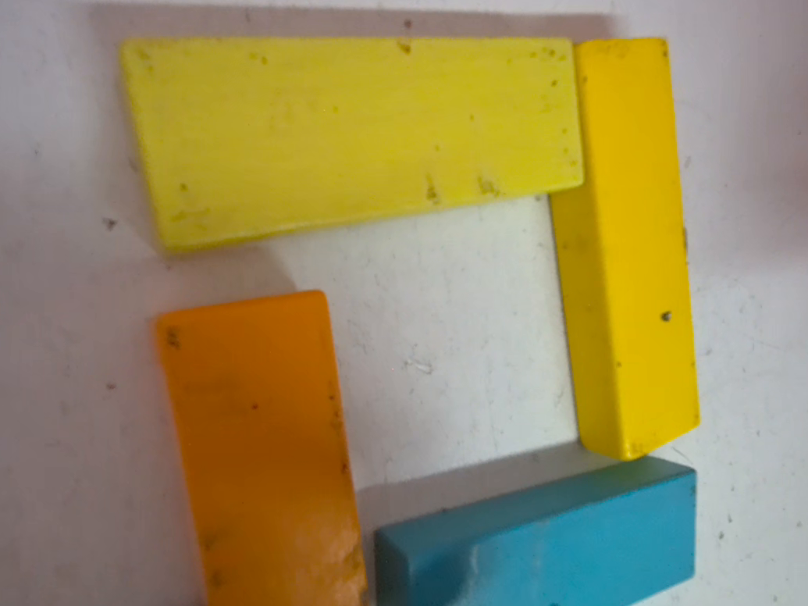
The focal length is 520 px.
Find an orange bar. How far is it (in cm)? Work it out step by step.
Location: (247, 358)
Endpoints: (203, 571), (361, 547)
Span in the image = √((361 − 203)² + (571 − 547)²) = 160 px
Real span ≈ 2.8 cm
Distance = focal length × real span ÷ span in the image = 520 × 2.8 ÷ 160 = 9.1 cm
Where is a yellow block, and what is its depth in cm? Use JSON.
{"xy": [293, 133], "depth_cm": 8.3}
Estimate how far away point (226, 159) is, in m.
0.080
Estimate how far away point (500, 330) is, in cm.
12.1
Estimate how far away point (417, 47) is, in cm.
9.1
